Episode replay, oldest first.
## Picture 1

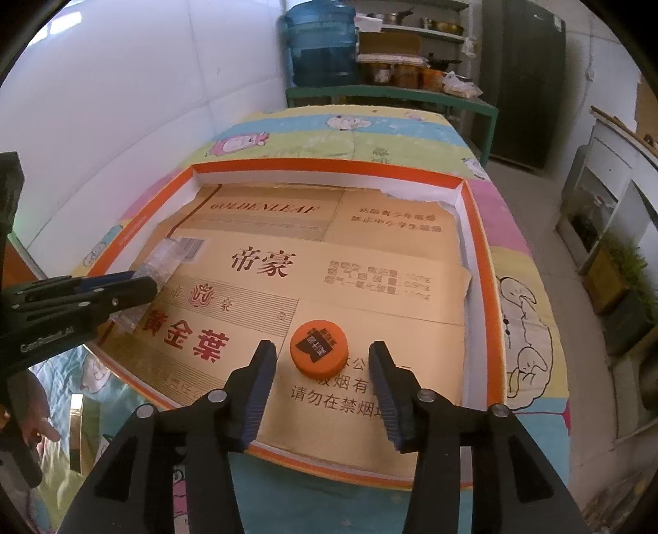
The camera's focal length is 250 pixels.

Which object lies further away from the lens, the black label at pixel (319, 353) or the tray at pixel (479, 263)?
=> tray
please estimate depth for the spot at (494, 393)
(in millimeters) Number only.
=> 87
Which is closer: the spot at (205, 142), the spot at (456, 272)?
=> spot at (456, 272)
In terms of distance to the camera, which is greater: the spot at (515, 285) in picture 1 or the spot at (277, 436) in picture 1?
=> spot at (515, 285) in picture 1
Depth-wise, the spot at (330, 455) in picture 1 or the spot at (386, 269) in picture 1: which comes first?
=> spot at (330, 455) in picture 1
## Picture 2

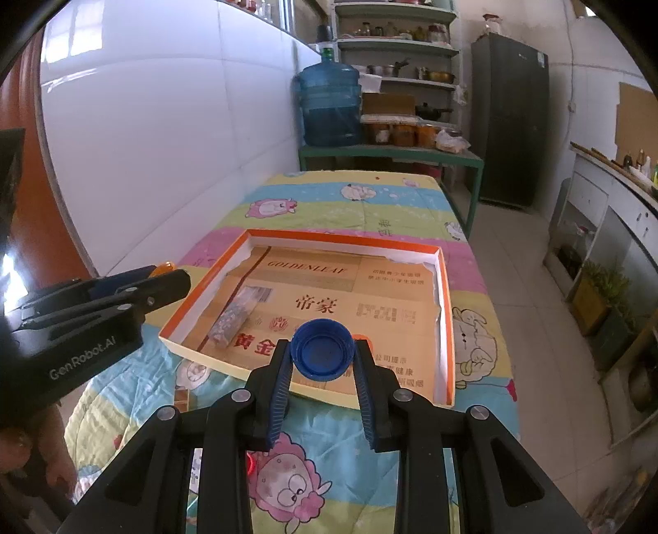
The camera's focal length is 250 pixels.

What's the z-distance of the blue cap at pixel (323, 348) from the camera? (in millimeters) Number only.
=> 118
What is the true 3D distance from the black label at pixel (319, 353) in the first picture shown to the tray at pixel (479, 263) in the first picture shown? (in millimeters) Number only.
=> 113
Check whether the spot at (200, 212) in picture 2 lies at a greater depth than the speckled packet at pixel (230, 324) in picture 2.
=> Yep
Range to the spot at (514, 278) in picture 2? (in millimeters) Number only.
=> 1055
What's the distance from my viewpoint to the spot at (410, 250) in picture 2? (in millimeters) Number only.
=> 336
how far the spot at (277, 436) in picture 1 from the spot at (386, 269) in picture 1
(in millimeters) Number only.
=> 119
